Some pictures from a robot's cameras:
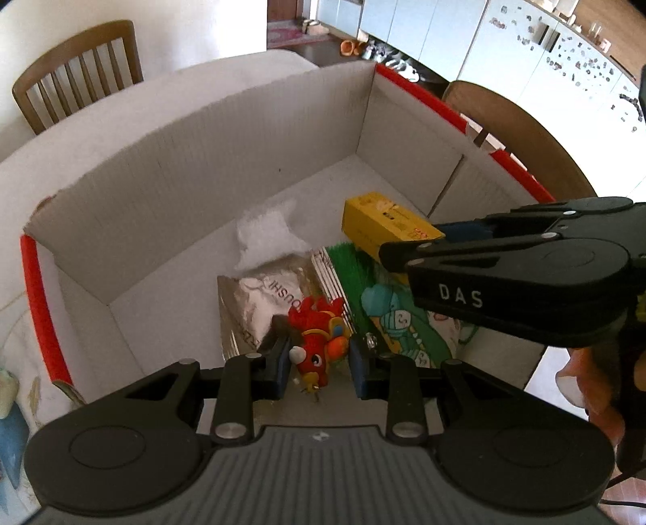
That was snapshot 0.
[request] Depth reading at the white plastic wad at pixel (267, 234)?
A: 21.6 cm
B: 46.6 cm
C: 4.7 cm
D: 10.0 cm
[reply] A
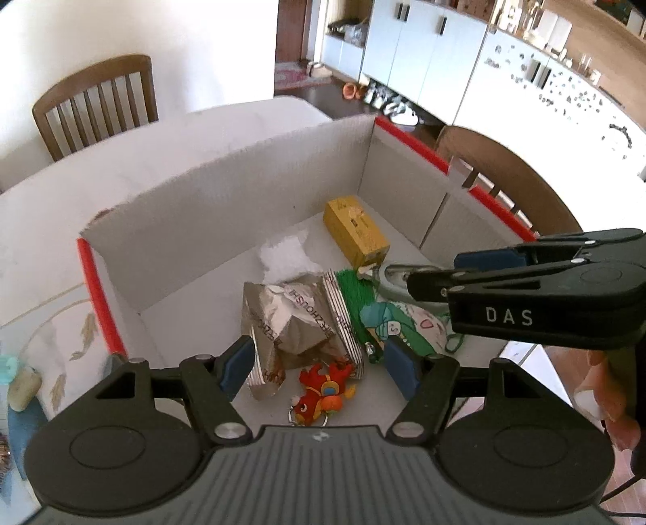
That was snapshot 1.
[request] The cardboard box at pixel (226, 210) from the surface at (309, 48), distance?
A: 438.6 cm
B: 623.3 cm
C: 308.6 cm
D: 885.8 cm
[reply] C
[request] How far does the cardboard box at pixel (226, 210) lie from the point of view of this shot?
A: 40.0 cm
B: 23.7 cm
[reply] B
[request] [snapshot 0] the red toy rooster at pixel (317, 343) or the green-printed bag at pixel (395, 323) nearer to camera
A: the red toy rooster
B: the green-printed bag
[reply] A
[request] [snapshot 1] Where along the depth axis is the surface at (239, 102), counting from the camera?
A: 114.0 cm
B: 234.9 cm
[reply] A
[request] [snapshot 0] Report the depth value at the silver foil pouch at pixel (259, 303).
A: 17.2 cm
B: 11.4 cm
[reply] A
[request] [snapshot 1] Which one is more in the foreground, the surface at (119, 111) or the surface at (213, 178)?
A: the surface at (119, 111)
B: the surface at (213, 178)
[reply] B
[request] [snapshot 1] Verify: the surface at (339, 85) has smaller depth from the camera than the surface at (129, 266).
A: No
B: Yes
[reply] A
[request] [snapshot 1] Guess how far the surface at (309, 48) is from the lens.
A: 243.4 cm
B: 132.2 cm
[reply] A
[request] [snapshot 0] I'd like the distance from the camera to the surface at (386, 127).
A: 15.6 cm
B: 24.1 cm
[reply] B
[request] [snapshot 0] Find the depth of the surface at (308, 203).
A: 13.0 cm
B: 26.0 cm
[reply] B
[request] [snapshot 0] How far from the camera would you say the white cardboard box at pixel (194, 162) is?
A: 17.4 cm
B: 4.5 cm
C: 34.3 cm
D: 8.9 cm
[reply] A
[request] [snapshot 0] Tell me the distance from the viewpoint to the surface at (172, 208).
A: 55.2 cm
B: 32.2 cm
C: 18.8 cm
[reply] C
